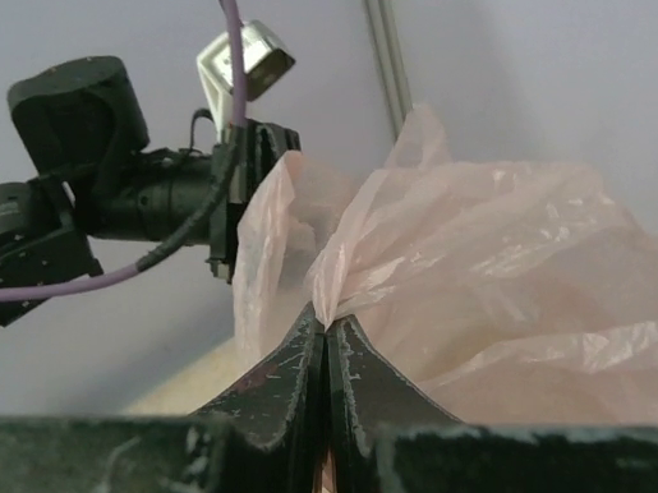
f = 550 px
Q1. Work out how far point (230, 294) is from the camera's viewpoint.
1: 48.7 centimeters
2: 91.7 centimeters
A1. 2

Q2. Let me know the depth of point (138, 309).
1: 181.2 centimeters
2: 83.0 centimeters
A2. 2

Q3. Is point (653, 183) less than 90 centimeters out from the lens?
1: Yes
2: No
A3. 1

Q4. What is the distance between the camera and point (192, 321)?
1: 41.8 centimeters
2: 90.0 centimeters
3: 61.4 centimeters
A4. 2

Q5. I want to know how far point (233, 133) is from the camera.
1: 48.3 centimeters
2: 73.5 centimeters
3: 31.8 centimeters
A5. 3

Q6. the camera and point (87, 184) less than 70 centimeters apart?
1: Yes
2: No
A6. 1

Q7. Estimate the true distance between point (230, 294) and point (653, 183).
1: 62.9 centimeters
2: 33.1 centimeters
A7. 1

